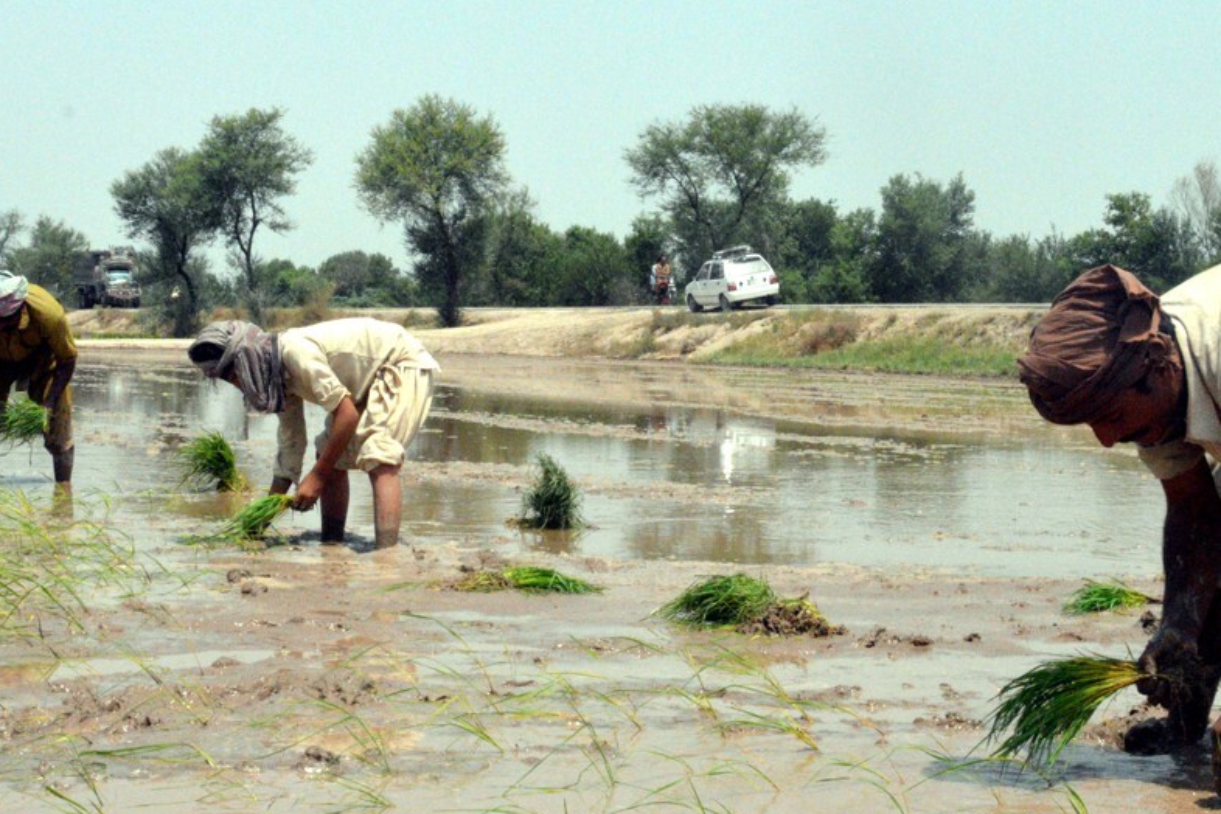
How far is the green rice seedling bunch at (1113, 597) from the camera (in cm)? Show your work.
Opposite edges: (1063, 609), (1153, 600)
Physical size ≈ 38.9 cm
Apparent size = √((1153 - 1063)² + (609 - 600)²) = 90 px
Focal length ≈ 1680 px
Depth = focal length × physical size / apparent size = 1680 × 38.9 / 90 = 726.1 cm
